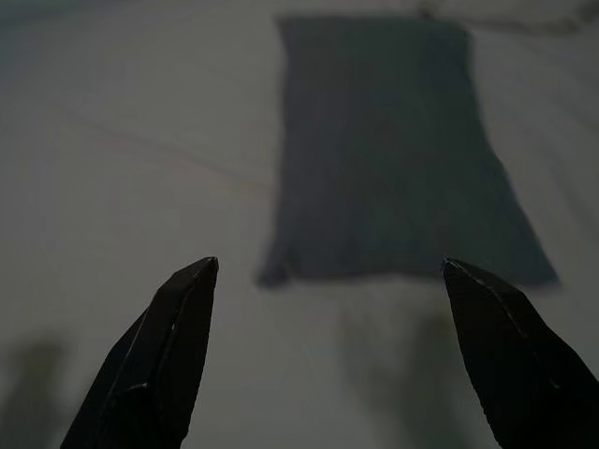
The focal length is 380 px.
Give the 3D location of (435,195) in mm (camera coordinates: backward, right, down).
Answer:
(-401, 144, -27)

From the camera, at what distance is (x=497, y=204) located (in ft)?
1.303

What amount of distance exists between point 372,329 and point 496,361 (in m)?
0.270

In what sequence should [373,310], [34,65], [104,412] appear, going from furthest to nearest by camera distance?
[34,65], [373,310], [104,412]

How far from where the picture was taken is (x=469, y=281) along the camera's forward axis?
9.8 centimetres

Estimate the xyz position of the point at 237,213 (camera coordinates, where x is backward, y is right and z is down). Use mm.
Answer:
(-445, -73, -7)

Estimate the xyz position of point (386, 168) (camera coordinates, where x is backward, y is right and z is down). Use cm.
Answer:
(-41.7, 9.5, -5.6)

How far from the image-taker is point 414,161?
42.3 centimetres

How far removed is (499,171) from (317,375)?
30.1cm

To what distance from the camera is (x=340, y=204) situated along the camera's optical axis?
1.325 feet

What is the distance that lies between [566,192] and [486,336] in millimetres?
409

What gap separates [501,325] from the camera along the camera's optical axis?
83 mm

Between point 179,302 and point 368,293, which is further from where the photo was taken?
point 368,293

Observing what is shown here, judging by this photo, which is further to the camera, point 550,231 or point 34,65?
point 34,65

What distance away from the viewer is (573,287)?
0.343 meters

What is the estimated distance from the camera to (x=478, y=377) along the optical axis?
0.302 feet

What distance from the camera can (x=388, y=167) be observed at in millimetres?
418

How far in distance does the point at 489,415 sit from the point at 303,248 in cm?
30.5

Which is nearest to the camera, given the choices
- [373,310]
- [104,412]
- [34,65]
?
[104,412]

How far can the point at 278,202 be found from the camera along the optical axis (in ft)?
1.408

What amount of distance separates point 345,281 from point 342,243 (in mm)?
39

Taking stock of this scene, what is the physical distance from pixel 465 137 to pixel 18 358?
53.3 centimetres

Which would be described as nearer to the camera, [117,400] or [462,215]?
[117,400]
